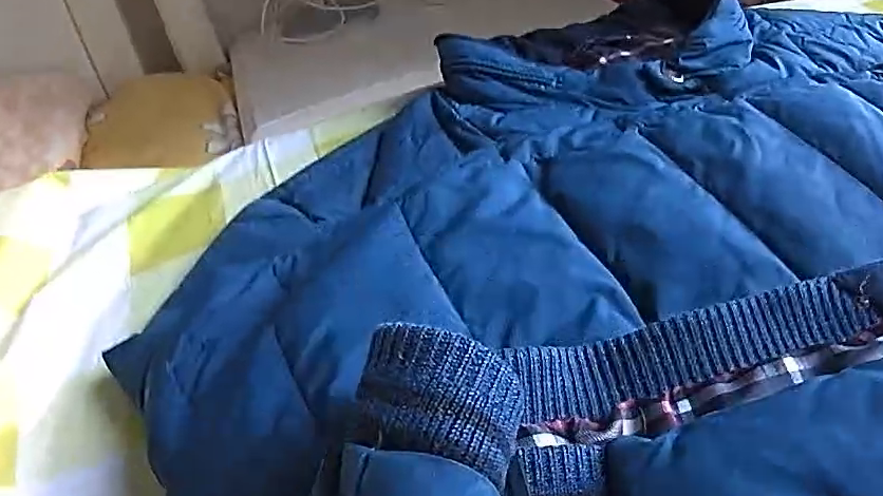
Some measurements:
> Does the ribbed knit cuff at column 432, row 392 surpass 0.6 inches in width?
Yes.
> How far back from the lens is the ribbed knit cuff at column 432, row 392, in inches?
Close to 4.5 inches.
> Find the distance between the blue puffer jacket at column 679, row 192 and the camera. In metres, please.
Roughly 0.202 metres from the viewpoint.
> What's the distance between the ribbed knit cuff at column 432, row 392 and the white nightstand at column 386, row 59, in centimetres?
approx 73.3 centimetres
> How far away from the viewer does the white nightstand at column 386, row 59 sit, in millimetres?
That's 764 millimetres.
